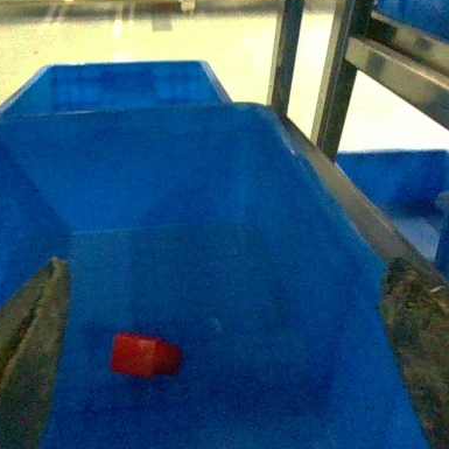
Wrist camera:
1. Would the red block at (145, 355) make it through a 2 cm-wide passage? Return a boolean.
false
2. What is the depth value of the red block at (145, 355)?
390 mm
